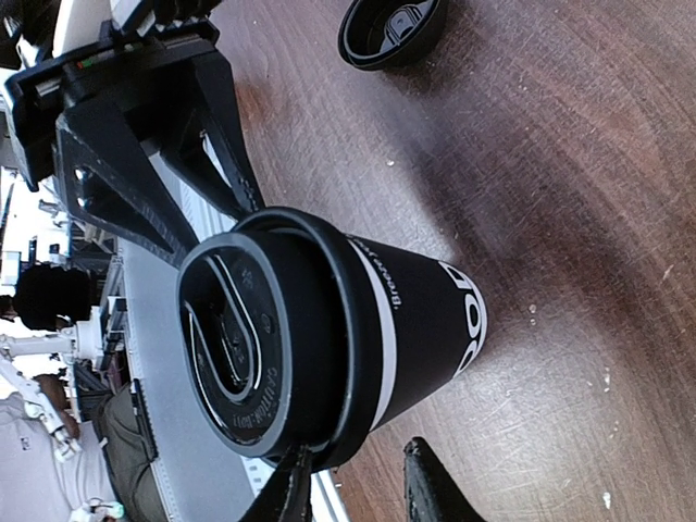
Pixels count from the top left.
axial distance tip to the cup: 10 mm
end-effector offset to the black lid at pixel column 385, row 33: Right: 20 mm, then up: 141 mm, then forward: 208 mm
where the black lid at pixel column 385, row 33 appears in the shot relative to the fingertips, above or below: Above
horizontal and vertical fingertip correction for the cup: Left: 10 mm, then up: 36 mm
